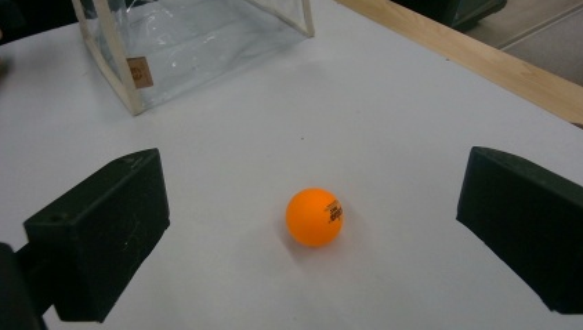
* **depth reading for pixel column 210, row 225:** 23.3cm.
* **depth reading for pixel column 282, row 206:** 24.1cm.
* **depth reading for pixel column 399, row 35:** 39.1cm.
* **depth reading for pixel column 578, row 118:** 30.6cm.
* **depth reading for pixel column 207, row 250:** 22.1cm.
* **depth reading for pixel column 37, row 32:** 46.6cm.
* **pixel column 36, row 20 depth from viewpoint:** 45.9cm.
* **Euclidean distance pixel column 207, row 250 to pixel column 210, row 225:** 2.0cm.
